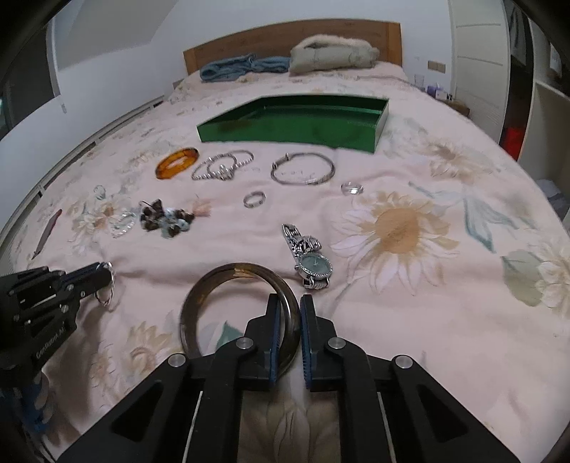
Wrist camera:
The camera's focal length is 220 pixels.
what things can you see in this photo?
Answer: a bed with a patterned sheet, a green box, several bangles and rings, chain-like jewelry, a watch, a pillow, some folded blue cloth and black gripper parts.
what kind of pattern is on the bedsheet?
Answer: big flowers and leaves
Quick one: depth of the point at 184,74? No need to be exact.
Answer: roughly 151 cm
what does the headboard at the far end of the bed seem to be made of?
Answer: brown wood
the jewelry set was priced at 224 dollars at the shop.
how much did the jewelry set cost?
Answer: 224 dollars
